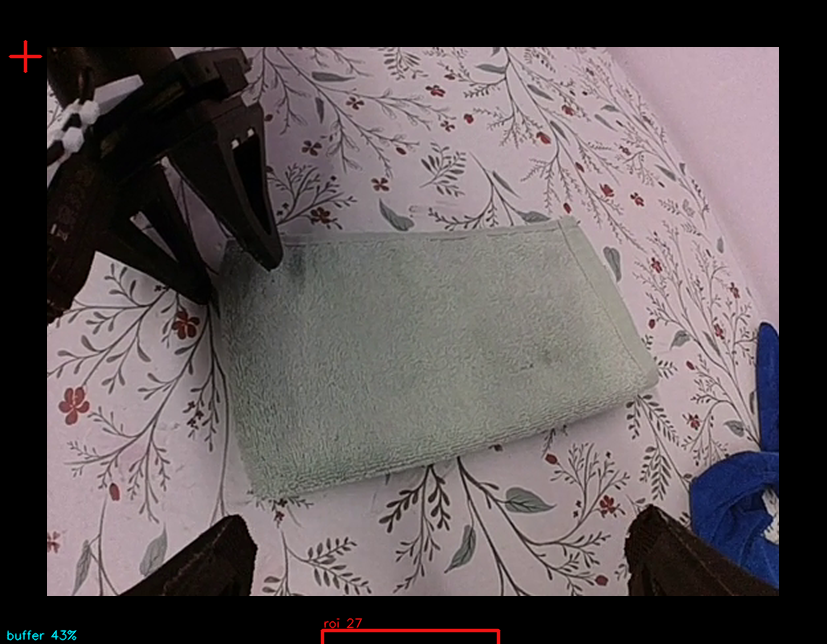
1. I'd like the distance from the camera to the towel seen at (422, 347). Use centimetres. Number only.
23.6
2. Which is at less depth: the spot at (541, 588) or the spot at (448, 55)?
spot at (541, 588)
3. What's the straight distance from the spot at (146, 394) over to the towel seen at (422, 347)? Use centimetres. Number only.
14.4
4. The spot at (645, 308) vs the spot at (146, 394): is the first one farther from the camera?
yes
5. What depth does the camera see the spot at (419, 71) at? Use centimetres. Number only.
35.6
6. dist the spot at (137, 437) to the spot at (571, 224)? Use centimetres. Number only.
31.0
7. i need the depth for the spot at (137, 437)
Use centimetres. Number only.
18.5
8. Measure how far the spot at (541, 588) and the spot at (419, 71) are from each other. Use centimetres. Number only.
40.1
